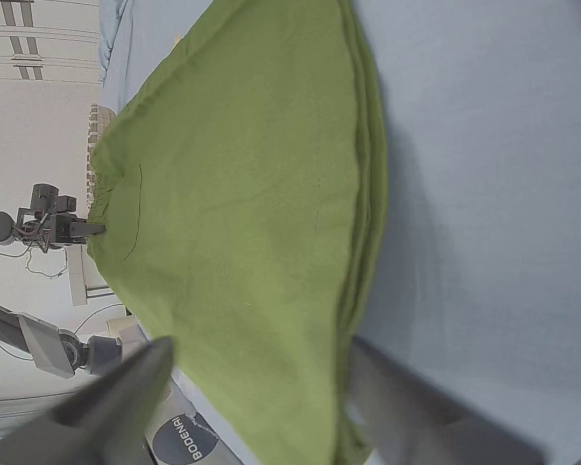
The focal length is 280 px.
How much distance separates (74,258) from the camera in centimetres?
267.2

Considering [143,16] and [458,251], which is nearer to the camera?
[458,251]

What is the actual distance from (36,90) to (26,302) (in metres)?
2.336

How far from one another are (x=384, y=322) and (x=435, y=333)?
0.068ft

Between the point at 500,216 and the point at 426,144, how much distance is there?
33 mm

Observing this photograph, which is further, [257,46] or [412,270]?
[257,46]

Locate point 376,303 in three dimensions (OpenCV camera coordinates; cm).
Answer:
(3.4, 2.8, 11.1)

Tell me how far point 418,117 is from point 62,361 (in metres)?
0.617

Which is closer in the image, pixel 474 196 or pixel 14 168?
pixel 474 196

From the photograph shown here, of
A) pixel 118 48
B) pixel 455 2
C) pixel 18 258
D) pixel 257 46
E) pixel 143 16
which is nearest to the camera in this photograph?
pixel 455 2

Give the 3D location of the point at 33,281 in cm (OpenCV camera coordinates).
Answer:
(-286.8, 65.0, 236.1)

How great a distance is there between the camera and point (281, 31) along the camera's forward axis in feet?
0.421

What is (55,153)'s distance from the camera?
1994mm

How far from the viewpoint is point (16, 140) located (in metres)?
1.707

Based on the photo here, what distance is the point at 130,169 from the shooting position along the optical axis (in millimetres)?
339

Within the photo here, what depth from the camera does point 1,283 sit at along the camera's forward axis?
2.079 m

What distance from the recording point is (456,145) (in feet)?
0.265

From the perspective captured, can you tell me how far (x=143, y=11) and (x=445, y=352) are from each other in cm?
65.6

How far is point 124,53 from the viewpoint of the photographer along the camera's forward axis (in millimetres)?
570

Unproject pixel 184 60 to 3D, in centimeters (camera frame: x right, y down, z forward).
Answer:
(-8.0, -13.3, 18.1)

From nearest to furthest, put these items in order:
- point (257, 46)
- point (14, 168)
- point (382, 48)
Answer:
1. point (382, 48)
2. point (257, 46)
3. point (14, 168)

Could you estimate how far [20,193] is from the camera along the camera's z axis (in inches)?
74.70

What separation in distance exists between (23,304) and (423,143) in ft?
12.612
